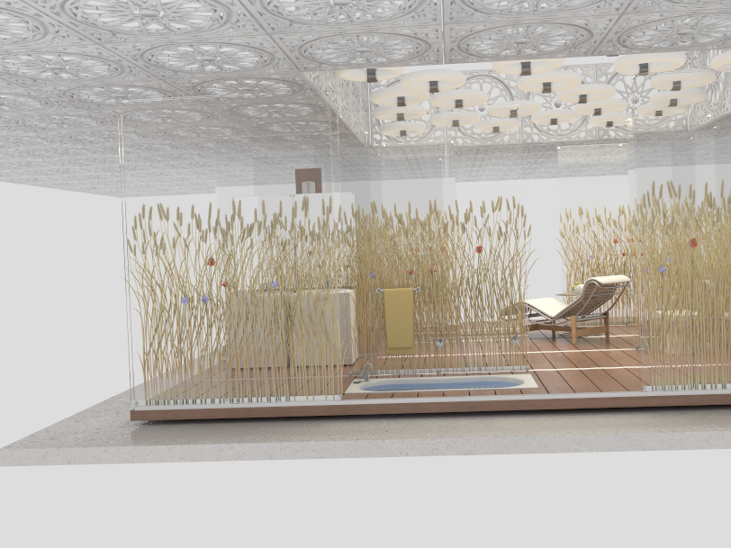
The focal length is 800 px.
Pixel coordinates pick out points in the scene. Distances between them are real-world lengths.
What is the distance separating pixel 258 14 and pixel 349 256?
3245 millimetres

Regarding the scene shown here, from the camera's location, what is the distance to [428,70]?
27.2ft

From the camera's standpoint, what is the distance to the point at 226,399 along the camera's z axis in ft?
22.4

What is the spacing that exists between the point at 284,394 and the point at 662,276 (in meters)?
3.27

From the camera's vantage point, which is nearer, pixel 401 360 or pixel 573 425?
pixel 573 425

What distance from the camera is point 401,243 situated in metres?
7.87

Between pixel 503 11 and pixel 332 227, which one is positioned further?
pixel 332 227

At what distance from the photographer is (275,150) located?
6.70 metres

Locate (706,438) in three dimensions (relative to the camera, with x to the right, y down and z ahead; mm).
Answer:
(2494, 1207, 5767)

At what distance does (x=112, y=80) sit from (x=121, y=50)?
3.49 ft

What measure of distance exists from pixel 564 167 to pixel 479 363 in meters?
4.58

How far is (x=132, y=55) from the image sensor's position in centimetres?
603

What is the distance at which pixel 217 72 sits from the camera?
6.71 metres

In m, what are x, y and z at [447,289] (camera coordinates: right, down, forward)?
(0.81, 0.15, 7.84)

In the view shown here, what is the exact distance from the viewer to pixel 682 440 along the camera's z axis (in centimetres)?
579

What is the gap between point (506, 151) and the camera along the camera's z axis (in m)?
7.73

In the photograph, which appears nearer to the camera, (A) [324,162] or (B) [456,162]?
(A) [324,162]

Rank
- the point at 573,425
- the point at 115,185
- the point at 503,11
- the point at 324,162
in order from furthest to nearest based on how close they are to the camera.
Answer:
the point at 115,185
the point at 324,162
the point at 573,425
the point at 503,11

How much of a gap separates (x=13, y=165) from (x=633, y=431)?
10696 millimetres

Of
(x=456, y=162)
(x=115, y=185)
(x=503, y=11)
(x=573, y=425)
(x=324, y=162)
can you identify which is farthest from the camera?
(x=115, y=185)

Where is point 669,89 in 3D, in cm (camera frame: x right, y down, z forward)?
(246, -150, 634)

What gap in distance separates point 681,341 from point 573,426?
1183 millimetres

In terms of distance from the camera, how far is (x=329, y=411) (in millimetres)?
6758
